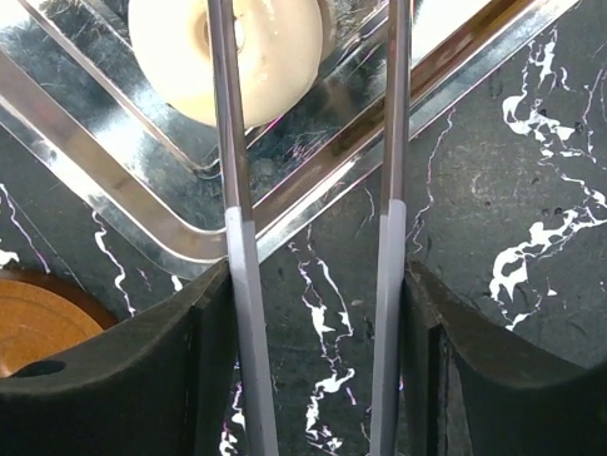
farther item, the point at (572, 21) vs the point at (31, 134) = The point at (31, 134)
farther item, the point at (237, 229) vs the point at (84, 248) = The point at (84, 248)
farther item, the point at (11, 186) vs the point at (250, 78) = The point at (11, 186)
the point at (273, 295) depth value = 26.4 cm
